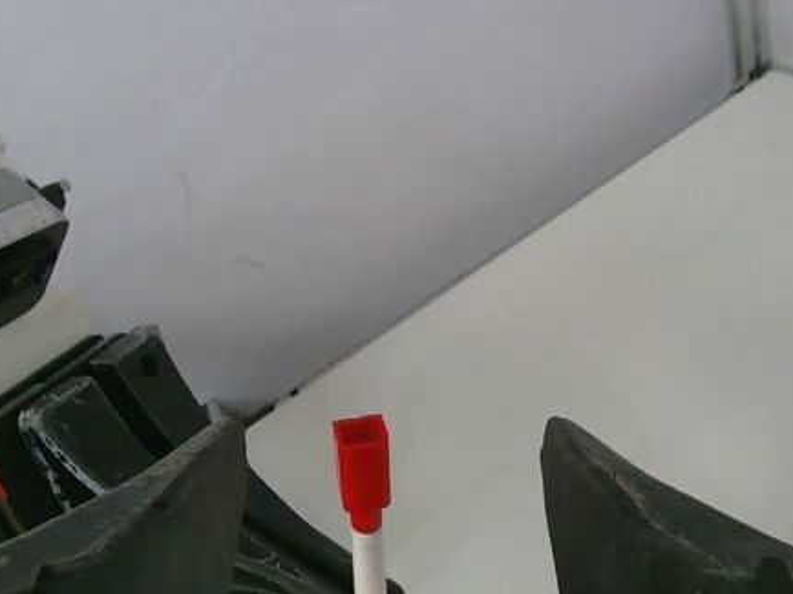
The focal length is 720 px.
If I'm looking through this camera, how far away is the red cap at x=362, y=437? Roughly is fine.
Close to 18 cm.
